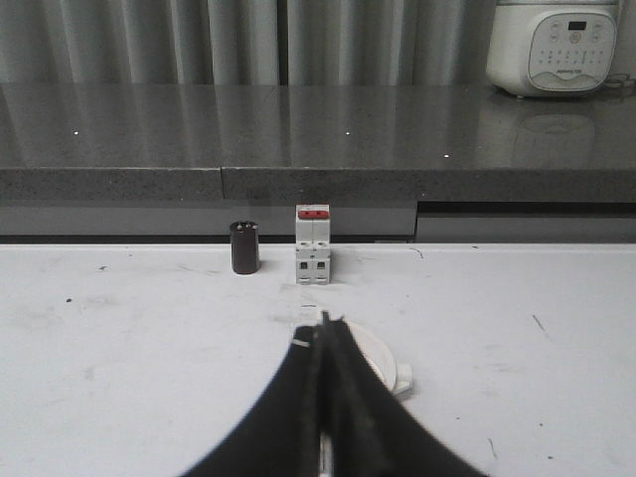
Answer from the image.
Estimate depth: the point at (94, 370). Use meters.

roughly 0.392 m

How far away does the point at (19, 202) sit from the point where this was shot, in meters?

roughly 0.574 m

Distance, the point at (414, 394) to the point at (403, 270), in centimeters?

roughly 18.5 cm

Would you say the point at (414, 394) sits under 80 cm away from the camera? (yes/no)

yes

